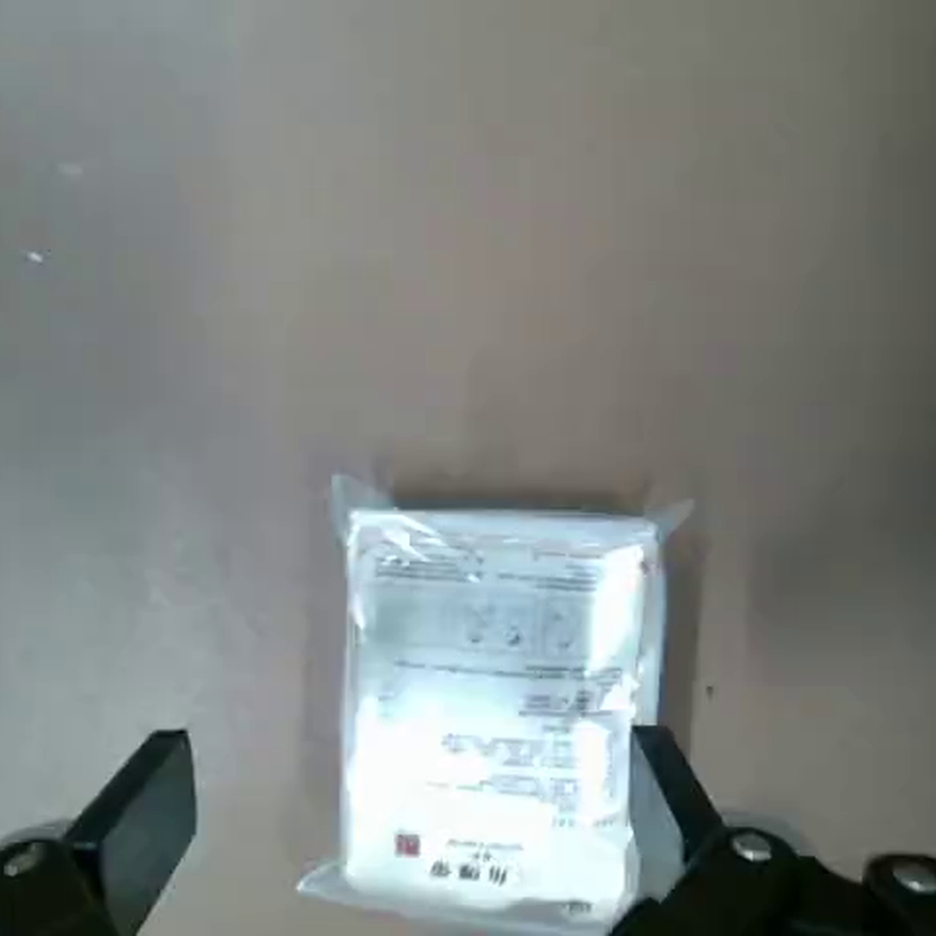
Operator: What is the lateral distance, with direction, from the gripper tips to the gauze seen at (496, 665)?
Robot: 1.7 centimetres right, more or less.
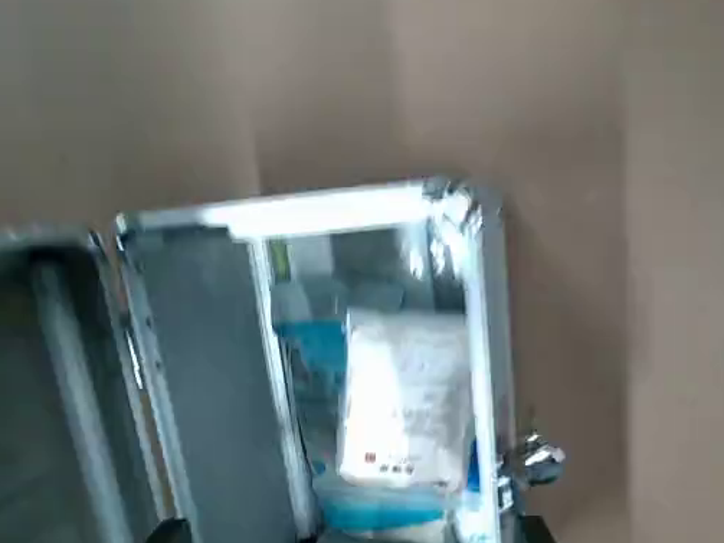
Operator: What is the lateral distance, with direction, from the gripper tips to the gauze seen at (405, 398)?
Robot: 1.6 centimetres right, more or less.
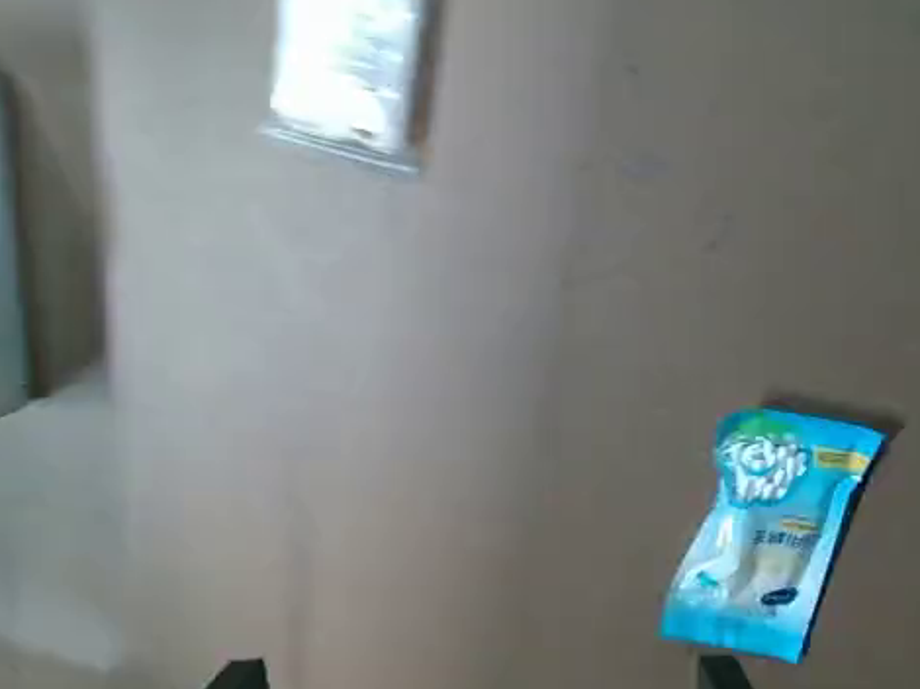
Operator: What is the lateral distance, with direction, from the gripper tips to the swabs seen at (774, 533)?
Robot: 15.4 centimetres right, more or less.
